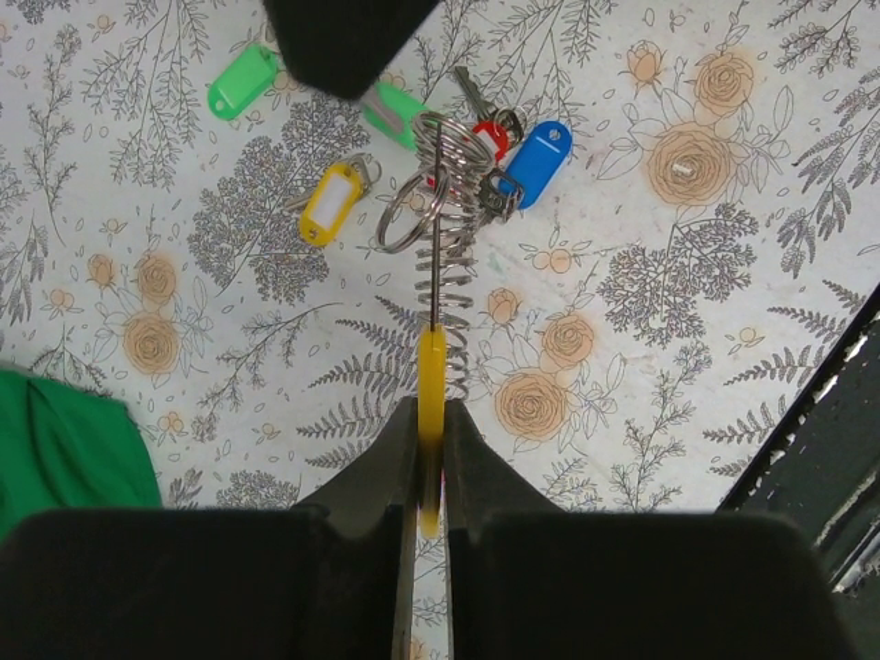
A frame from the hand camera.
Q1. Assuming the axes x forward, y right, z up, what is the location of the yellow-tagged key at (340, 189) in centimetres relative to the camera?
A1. (29.2, -5.6, 8.1)

